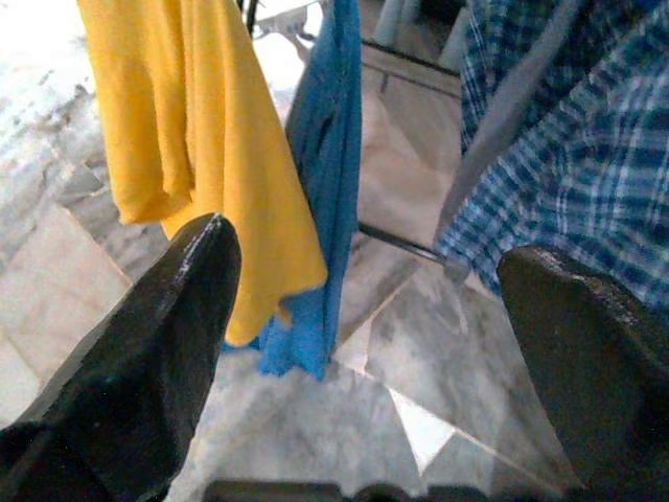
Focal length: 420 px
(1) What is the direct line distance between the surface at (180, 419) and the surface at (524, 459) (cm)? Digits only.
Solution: 79.3
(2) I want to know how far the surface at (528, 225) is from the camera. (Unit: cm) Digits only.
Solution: 24.8
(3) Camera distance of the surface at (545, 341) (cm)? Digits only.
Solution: 8.6
